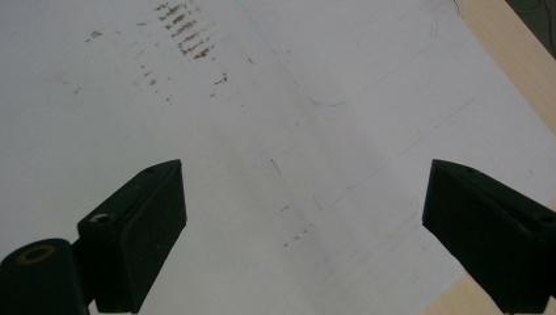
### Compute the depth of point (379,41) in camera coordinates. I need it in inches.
11.8 in.

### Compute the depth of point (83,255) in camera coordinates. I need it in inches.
2.5 in.

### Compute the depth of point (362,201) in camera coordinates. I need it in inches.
10.5 in.

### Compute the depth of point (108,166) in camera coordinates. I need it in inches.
9.9 in.

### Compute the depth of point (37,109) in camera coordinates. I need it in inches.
10.0 in.

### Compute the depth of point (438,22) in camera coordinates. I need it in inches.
12.3 in.

